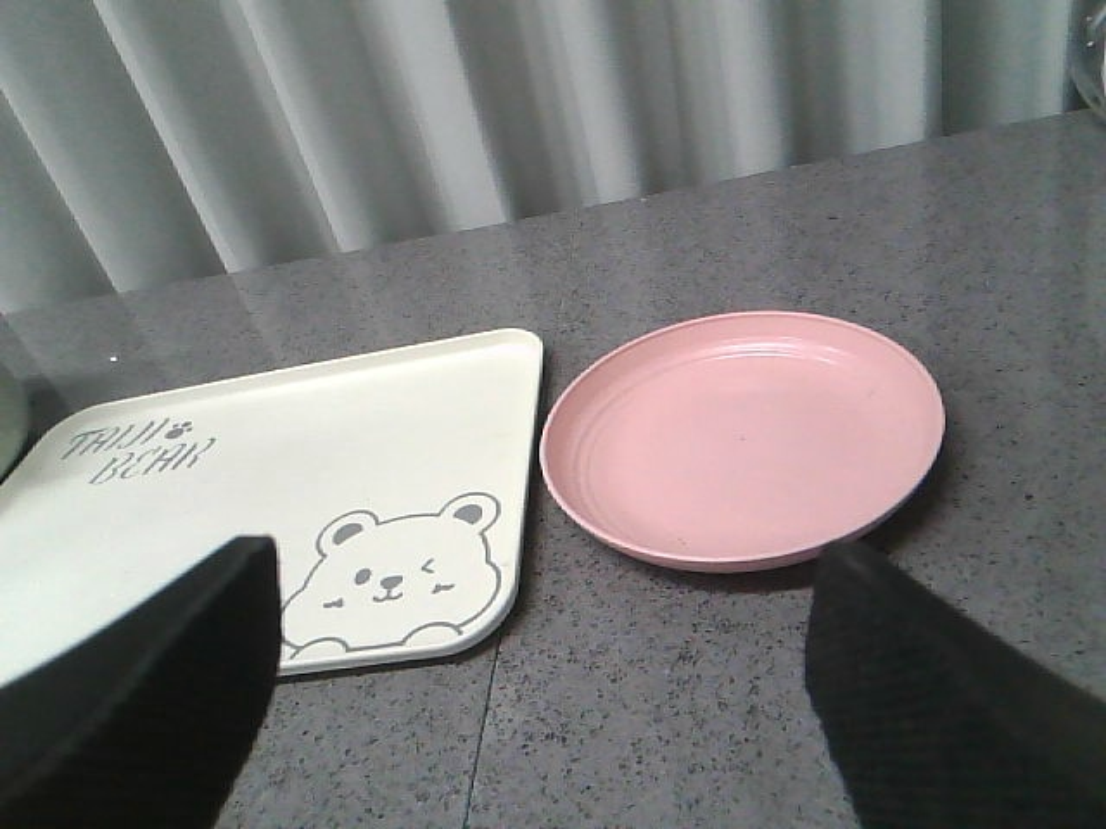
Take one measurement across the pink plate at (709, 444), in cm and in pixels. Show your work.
True span ≈ 18.9 cm
Edge pixels: (542, 457), (941, 426)
Span in the image = √((941 − 542)² + (457 − 426)²) = 400 px
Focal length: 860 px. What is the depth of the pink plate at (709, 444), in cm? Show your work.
Distance = focal length × true span ÷ span in the image = 860 × 18.9 ÷ 400 = 40.6 cm
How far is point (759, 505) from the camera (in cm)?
40.6
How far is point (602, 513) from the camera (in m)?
0.420
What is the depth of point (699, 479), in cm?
43.1
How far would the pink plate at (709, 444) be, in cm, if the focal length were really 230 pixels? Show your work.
Distance = focal length × true span ÷ span in the image = 230 × 18.9 ÷ 400 = 10.9 cm
